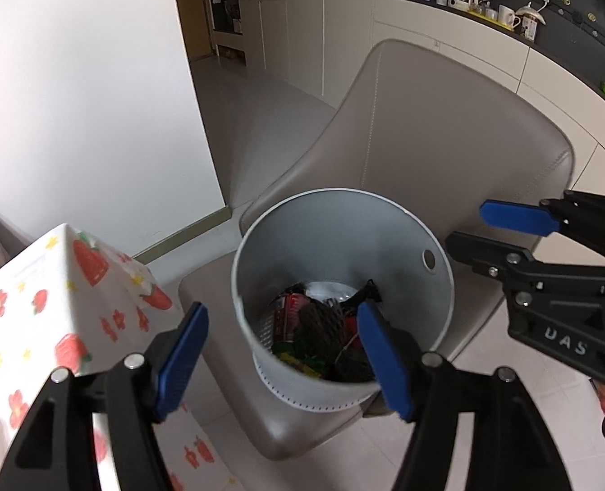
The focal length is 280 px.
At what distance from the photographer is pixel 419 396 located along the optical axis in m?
0.068

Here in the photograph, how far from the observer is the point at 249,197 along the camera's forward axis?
132.4 cm

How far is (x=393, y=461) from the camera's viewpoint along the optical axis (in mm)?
662

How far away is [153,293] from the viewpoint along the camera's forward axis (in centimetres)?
47.5

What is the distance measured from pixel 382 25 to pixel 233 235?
1.389m

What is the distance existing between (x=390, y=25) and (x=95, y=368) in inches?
67.50

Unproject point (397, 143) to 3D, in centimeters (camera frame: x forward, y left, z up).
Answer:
(40.7, -15.5, 16.2)

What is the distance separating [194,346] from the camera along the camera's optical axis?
97mm

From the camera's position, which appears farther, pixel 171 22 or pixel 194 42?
pixel 194 42

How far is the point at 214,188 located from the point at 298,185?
2.216 ft

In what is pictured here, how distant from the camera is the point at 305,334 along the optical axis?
430 millimetres

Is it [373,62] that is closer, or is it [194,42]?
[373,62]

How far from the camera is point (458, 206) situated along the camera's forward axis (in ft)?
1.181

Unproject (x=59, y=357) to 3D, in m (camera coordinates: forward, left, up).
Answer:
(0.179, 0.240, -0.117)

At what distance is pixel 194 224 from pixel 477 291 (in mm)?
1090

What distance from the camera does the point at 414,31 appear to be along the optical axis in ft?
3.279

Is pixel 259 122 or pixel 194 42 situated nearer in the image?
pixel 259 122

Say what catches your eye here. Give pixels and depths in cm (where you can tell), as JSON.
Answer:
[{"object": "taupe chair", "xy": [439, 132], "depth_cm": 34.5}, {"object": "strawberry-and-flower cloth", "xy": [33, 317]}, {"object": "pale grey round trash bin", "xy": [394, 231], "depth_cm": 32.8}]
